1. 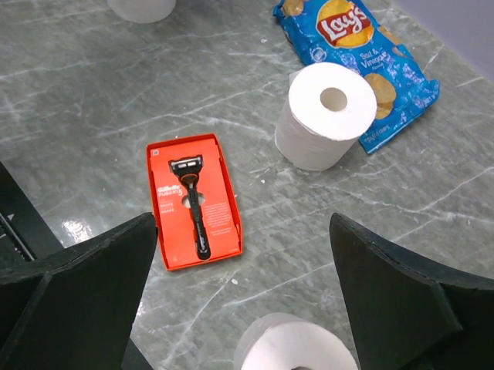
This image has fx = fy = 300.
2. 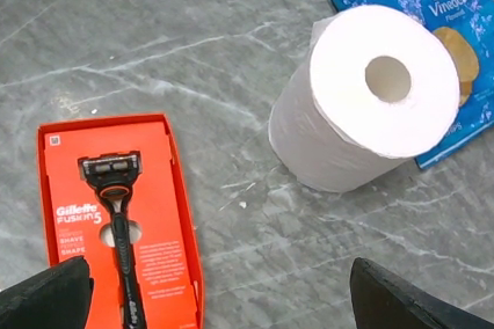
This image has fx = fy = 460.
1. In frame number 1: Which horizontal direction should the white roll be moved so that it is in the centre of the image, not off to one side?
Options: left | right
left
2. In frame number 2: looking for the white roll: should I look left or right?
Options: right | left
right
